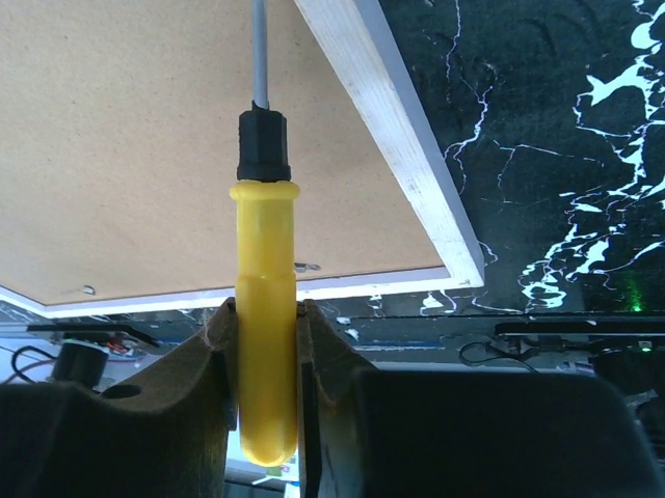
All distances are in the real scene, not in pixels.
distance the spot at (x=380, y=212) to the spot at (x=533, y=277) = 13.0 cm.
depth reading for the spot at (x=47, y=73) = 16.6 cm.
depth order the spot at (x=504, y=420) vs the spot at (x=533, y=277) - farther = The spot at (x=533, y=277).
distance between the spot at (x=47, y=73) and the spot at (x=95, y=112) = 2.3 cm.
the spot at (x=95, y=112) depth from viewpoint = 18.3 cm.
depth to the spot at (x=380, y=212) = 22.7 cm.
closest to lens, the spot at (x=282, y=128) or the spot at (x=656, y=280) = The spot at (x=282, y=128).
